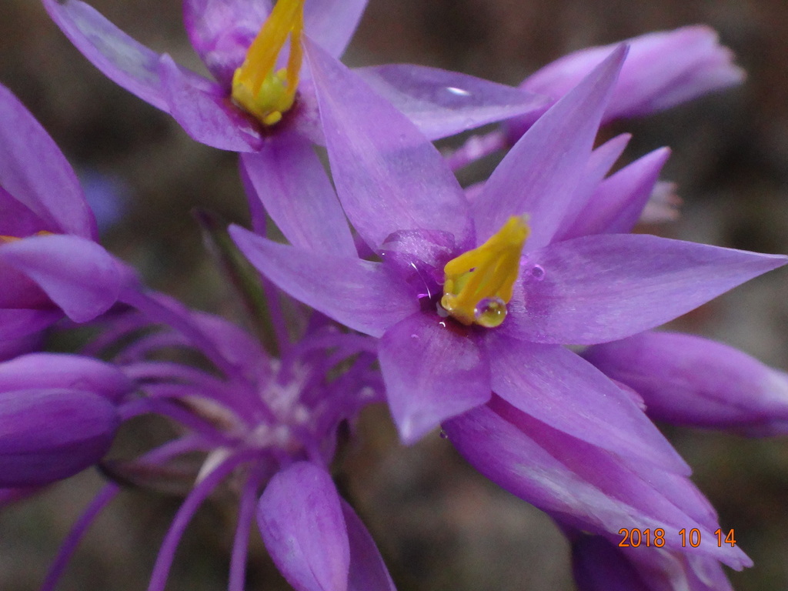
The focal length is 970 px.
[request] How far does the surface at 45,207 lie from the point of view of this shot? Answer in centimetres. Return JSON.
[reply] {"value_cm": 5.3}
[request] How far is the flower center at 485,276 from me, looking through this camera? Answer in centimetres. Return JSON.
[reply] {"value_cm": 5.2}
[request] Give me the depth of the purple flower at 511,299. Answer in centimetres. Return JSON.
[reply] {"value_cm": 5.5}
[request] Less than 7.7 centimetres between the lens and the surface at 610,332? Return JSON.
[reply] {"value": true}
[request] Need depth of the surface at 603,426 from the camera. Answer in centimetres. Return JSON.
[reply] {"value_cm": 4.8}
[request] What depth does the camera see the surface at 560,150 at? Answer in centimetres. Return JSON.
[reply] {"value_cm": 5.3}
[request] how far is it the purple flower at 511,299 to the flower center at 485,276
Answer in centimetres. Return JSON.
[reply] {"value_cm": 0.3}
